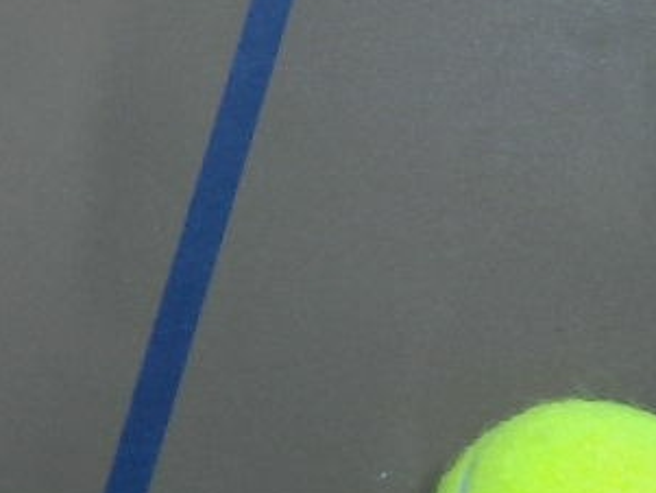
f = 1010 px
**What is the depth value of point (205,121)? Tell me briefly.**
Its depth is about 252 millimetres.

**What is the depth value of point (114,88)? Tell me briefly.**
Its depth is about 253 millimetres.

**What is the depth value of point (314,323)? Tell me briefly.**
Its depth is about 249 millimetres.

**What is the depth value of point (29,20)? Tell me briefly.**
Its depth is about 255 millimetres.

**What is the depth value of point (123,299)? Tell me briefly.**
Its depth is about 252 millimetres.

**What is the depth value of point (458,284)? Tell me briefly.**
Its depth is about 247 millimetres.

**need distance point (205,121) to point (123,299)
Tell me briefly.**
I get 48 millimetres.

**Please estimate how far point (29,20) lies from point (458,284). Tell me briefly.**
The distance is about 126 millimetres.

